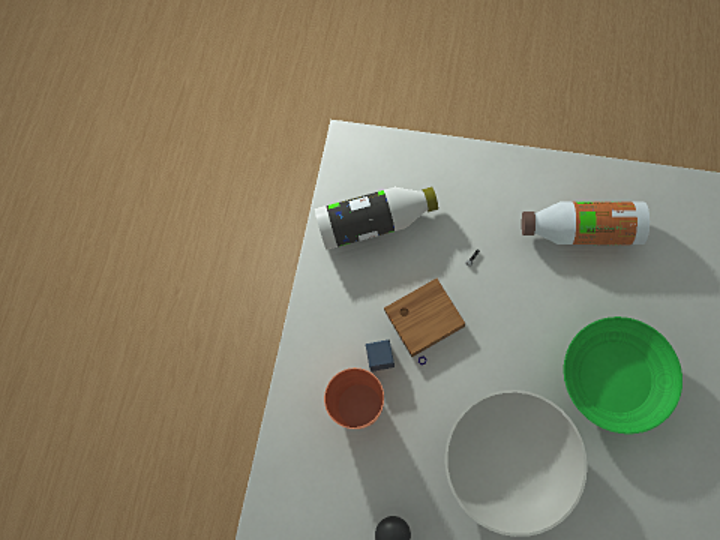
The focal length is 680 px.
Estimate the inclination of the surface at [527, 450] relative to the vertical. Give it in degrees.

89

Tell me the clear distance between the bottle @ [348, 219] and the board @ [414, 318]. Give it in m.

0.075

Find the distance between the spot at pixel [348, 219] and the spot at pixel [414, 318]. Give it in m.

0.145

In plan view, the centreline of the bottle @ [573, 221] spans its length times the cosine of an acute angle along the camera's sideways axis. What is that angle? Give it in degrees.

2

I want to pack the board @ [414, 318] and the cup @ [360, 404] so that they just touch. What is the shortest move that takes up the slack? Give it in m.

0.057

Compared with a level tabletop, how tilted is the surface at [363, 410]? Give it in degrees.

0

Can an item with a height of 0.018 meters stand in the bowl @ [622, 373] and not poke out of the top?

Yep

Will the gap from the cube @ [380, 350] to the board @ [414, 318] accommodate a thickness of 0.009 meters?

Yep

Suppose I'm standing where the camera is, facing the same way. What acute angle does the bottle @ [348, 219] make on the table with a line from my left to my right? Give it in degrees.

15

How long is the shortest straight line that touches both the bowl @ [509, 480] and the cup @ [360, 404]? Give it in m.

0.079

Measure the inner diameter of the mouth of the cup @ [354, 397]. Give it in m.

0.063

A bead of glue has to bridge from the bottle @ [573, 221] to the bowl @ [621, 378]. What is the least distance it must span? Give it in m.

0.095

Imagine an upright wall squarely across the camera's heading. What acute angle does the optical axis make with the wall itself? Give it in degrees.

19

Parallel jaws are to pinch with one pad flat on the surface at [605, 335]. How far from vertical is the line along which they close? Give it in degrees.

40

